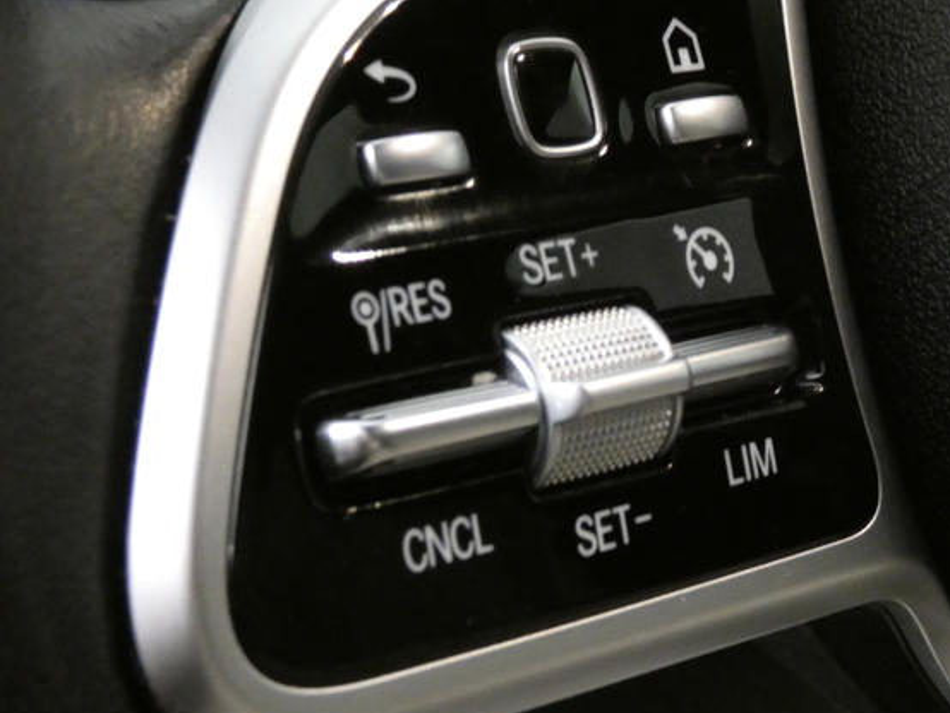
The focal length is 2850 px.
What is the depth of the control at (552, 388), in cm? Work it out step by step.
Opposite edges: (313, 449), (797, 354)
True span ≈ 3.9 cm
Span in pixels = √((797 − 313)² + (449 − 354)²) = 493 px
Depth = focal length × true span / span in pixels = 2850 × 3.9 / 493 = 22.5 cm
